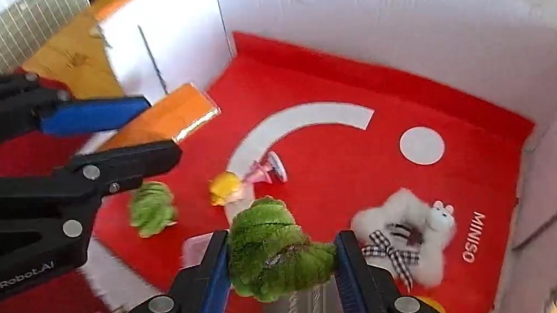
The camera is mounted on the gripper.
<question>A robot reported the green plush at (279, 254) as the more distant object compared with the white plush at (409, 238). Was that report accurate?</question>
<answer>no</answer>
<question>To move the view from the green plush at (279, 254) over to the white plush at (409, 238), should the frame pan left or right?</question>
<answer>right</answer>
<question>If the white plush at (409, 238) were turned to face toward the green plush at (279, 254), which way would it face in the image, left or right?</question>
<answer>left</answer>
